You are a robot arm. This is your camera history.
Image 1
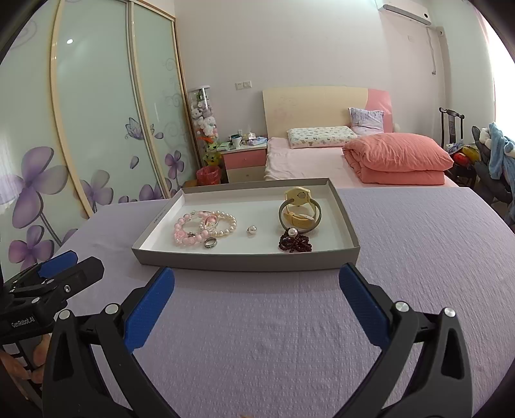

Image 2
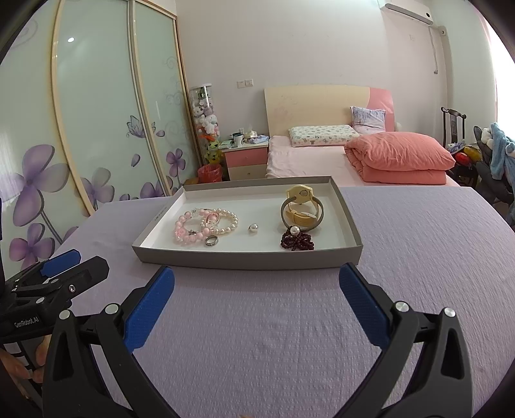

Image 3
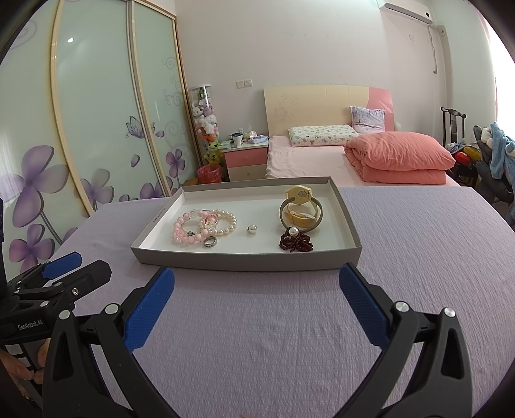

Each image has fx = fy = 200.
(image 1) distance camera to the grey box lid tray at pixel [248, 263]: 9.4 inches.
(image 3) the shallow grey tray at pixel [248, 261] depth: 9.1 inches.
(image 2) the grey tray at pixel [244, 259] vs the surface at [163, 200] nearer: The grey tray at pixel [244, 259].
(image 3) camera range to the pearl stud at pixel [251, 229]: 12.2 inches.
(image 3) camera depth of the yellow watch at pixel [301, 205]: 14.1 inches.
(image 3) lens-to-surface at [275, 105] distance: 74.7 inches.
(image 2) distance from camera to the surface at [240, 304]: 8.1 inches.
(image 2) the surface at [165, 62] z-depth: 56.8 inches.
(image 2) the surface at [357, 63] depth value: 60.9 inches.
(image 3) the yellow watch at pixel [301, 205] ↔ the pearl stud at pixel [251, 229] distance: 4.2 inches.
